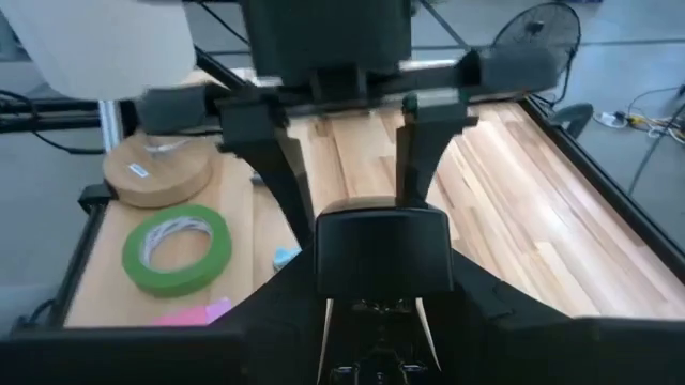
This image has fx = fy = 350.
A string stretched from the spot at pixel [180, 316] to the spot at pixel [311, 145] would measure 0.342 meters.
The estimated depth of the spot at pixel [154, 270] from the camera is 0.390 meters.
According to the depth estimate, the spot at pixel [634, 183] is 1.789 meters from the camera.
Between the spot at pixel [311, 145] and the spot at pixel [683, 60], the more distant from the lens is the spot at pixel [683, 60].
